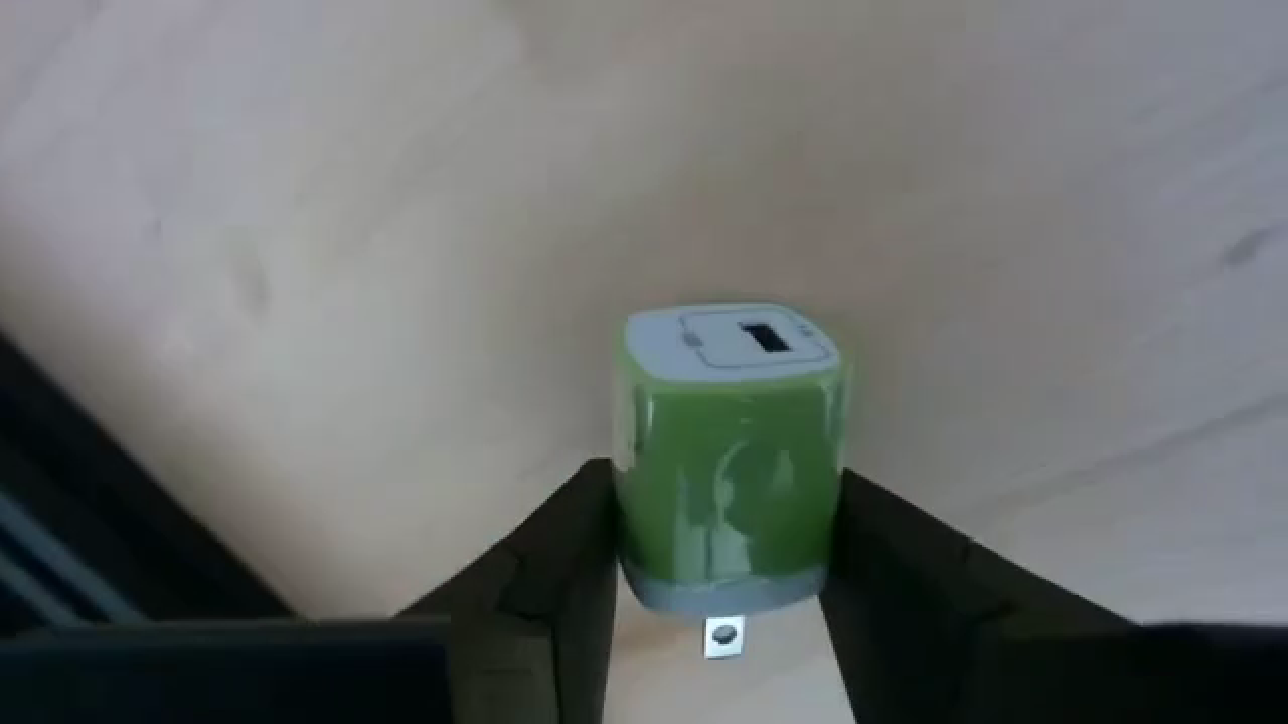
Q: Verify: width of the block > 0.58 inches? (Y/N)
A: Y
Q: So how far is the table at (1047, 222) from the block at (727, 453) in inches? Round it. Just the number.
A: 2
